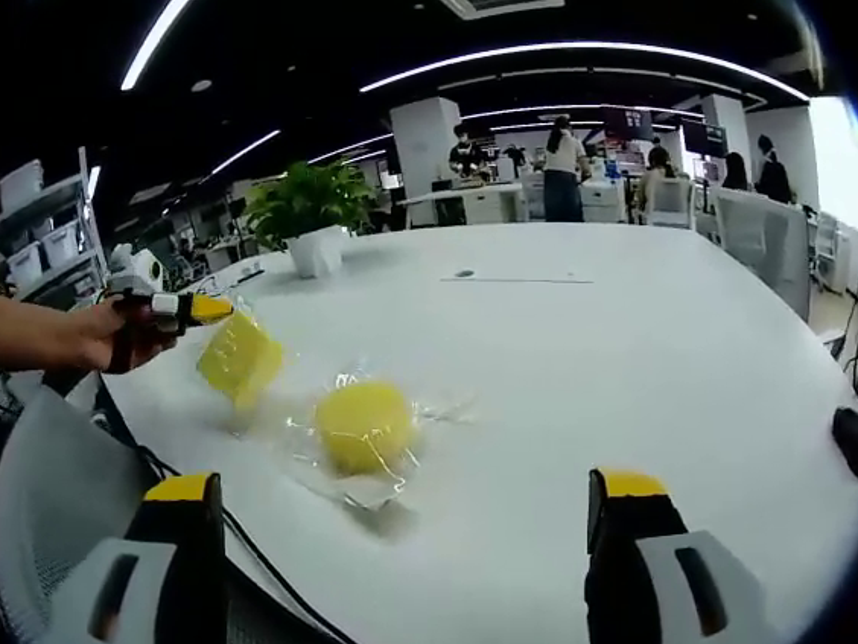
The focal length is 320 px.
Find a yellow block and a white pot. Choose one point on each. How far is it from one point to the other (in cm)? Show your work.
Yellow block: at (239, 363), depth ≈ 31.7 cm
White pot: at (317, 250), depth ≈ 82.4 cm
Gap across the image ≈ 26.5 cm
Depth gap = 82.4 − 31.7 = 50.7 cm
Straight-line distance = √(gap across the image² + depth gap²) = √(26.5² + 50.7²) = 57.2 cm
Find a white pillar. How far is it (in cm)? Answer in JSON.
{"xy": [425, 124], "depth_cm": 477.4}
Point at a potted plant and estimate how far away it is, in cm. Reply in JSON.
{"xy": [297, 210], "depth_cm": 74.7}
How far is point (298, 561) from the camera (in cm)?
17.4
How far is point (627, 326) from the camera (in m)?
0.345
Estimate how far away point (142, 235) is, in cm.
416.6
